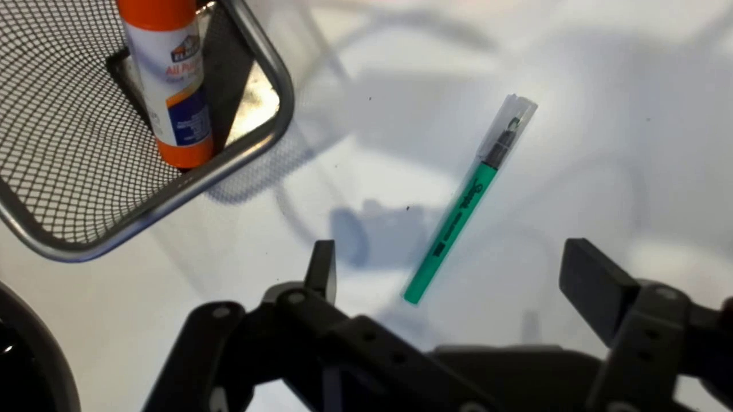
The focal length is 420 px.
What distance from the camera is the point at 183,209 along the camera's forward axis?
0.24 meters

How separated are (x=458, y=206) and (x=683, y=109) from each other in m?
0.14

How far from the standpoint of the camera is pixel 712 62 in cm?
24.0

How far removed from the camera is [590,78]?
0.24 metres

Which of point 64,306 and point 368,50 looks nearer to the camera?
point 368,50

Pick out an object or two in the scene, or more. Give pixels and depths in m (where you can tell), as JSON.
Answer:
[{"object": "wire-mesh stationery holder", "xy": [189, 186]}, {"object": "green marker", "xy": [468, 200], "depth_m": 0.244}, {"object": "white desk", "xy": [675, 171], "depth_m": 0.252}]

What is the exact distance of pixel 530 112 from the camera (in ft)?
0.79

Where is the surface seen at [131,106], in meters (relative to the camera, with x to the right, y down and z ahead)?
(-0.125, -0.054, 0.223)

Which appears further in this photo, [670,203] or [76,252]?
[670,203]

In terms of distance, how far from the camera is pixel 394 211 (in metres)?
0.25

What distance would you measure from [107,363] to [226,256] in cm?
10.3

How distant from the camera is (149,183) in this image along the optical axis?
20.2 cm

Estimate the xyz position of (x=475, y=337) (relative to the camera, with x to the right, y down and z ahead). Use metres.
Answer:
(0.068, 0.083, 0.271)

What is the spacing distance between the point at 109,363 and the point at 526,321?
26.3 cm

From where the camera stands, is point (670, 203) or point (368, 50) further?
point (670, 203)

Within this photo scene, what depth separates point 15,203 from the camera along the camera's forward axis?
13.1cm

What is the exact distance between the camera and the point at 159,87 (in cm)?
17.4

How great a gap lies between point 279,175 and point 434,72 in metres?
0.10
